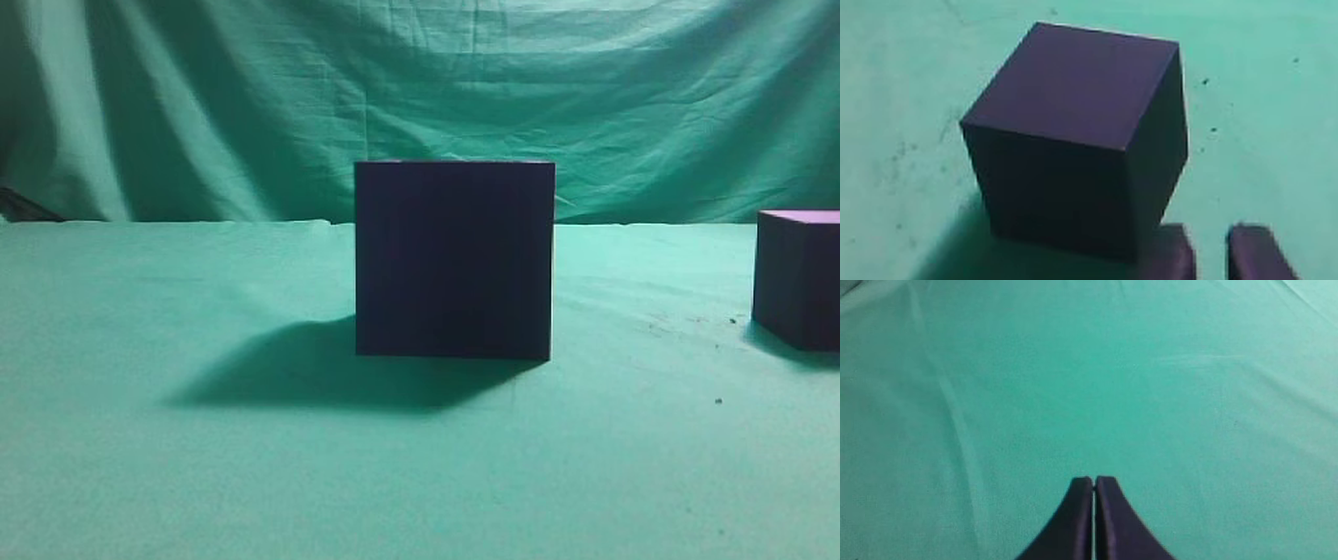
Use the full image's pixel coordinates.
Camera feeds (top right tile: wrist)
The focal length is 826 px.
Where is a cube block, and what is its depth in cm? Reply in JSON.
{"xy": [1080, 144], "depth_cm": 24.0}
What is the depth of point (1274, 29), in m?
0.366
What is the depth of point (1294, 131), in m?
0.315
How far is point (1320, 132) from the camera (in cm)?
31.4
